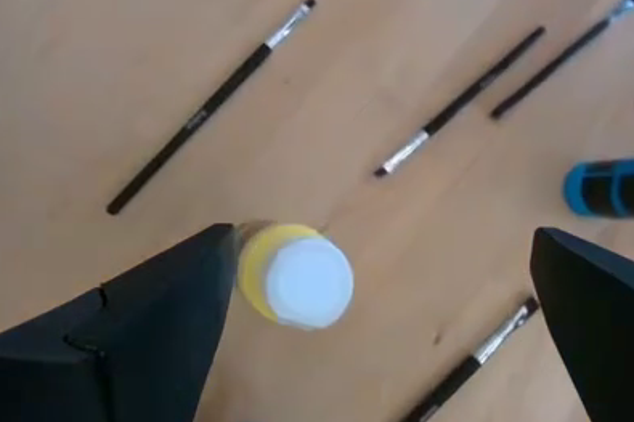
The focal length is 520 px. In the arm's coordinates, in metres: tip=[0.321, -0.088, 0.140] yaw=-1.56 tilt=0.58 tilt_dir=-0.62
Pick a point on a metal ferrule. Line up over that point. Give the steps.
Metal ferrule: pixel (302, 10)
Spot straight below the gripper: (308, 239)
Offset right in the picture ≈ 0.027 m
Offset up in the picture ≈ 0.110 m
Picture right, in the arm's axes = (cos(yaw), sin(yaw)) = (cos(-1.56), sin(-1.56)) = (0.011, -1.000)
Picture up, in the arm's axes = (-sin(yaw), cos(yaw)) = (1.000, 0.011)
Move = offset right · picture right + offset up · picture up = 0.027 · (0.011, -1.000) + 0.110 · (1.000, 0.011) = (0.110, -0.026) m
Goal = tip + move = (0.321, -0.088) + (0.110, -0.026) = (0.431, -0.114) m
Length of the move = √(0.110² + (-0.026)²) = 0.113 m
Already lined up (within 0.02 m)? 0.113 ≥ 0.02, so no
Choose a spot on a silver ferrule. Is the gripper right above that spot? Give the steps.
Silver ferrule: pixel (419, 138)
Spot straight below the gripper: (308, 239)
Offset right in the picture ≈ 0.092 m
Offset up in the picture ≈ 0.047 m
Picture right, in the arm's axes = (cos(yaw), sin(yaw)) = (cos(-1.56), sin(-1.56)) = (0.011, -1.000)
Picture up, in the arm's axes = (-sin(yaw), cos(yaw)) = (1.000, 0.011)
Move = offset right · picture right + offset up · picture up = 0.092 · (0.011, -1.000) + 0.047 · (1.000, 0.011) = (0.048, -0.091) m
Goal = tip + move = (0.321, -0.088) + (0.048, -0.091) = (0.369, -0.179) m
Length of the move = √(0.048² + (-0.091)²) = 0.103 m
Lined up (within 0.02 m)? 0.103 ≥ 0.02, so no
